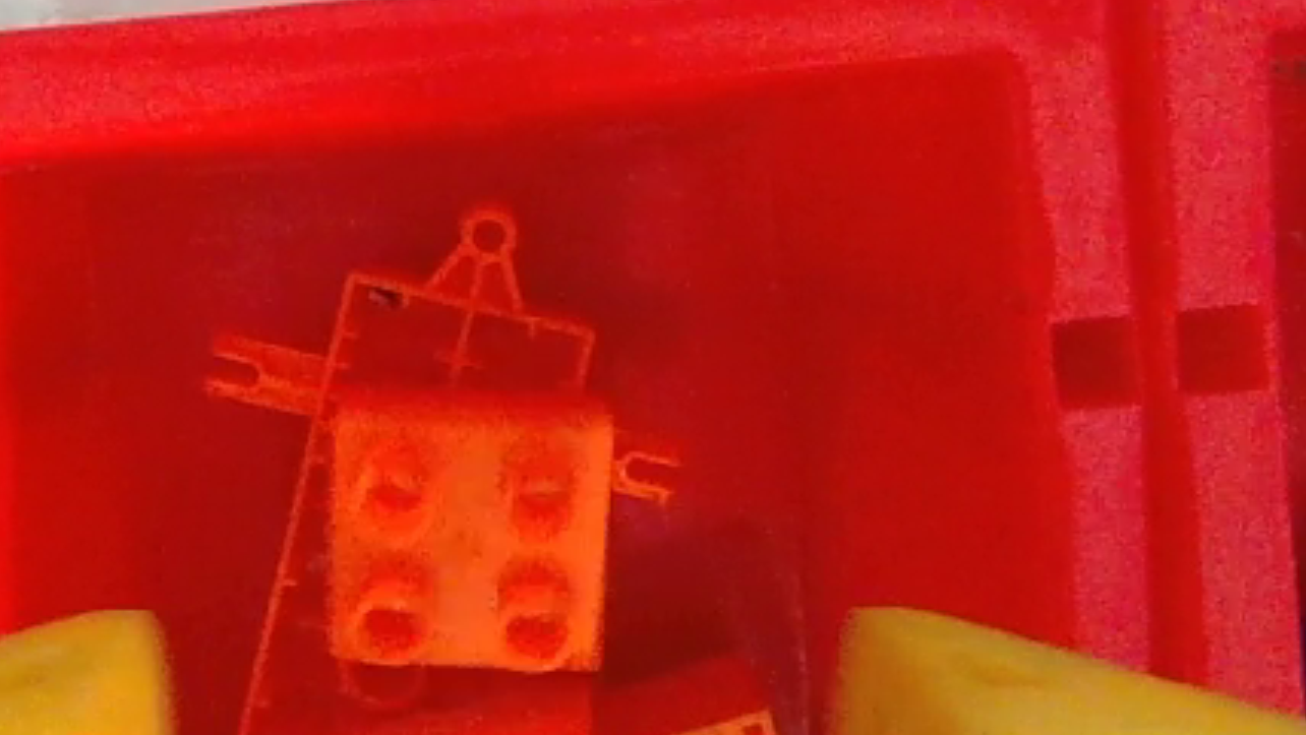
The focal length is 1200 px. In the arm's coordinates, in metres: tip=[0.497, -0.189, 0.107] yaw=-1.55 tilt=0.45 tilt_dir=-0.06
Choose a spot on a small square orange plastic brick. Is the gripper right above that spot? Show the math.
Small square orange plastic brick: pixel (468, 501)
Where the gripper would land: (481, 528)
Gap right in the image: about -0.002 m
Gap up in the image: about 0.003 m
Image right, in the arm's axes = (cos(yaw), sin(yaw)) = (cos(-1.55), sin(-1.55)) = (0.021, -1.000)
Image up, in the arm's axes = (-sin(yaw), cos(yaw)) = (1.000, 0.021)
Move = gap right * image right + gap up * image up = -0.002 * (0.021, -1.000) + 0.003 * (1.000, 0.021) = (0.003, 0.002) m
Target = tip + move = (0.497, -0.189) + (0.003, 0.002) = (0.500, -0.187) m
Length of the move = sqrt(0.003^2 + 0.002^2) = 0.004 m
Lined up (within 0.02 m)? 0.004 < 0.02, so yes
